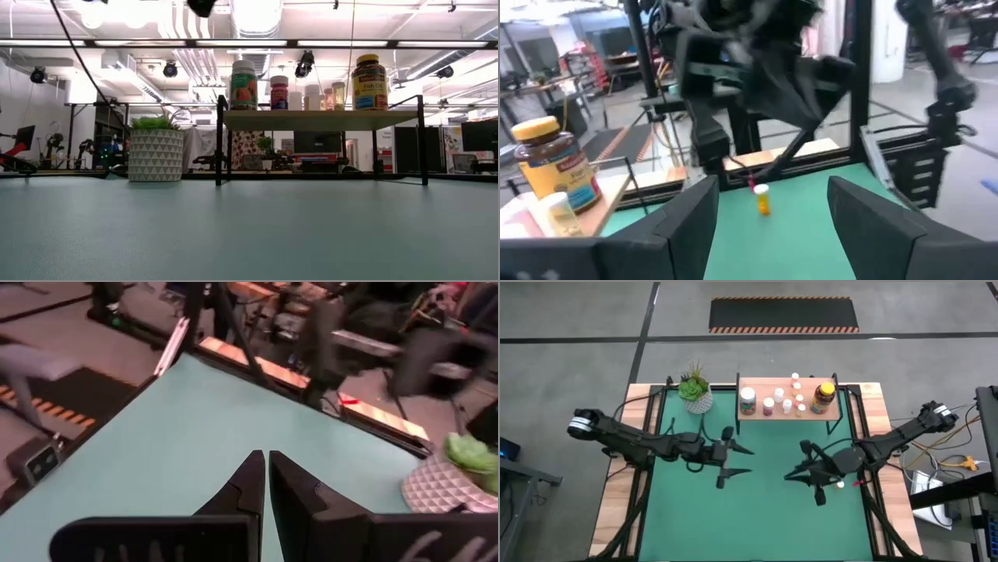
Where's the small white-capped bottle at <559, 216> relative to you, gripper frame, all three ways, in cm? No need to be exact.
left by 23 centimetres; down by 12 centimetres; forward by 15 centimetres

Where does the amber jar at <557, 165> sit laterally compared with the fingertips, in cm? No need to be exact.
left by 26 centimetres

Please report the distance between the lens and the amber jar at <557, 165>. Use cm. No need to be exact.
33 centimetres

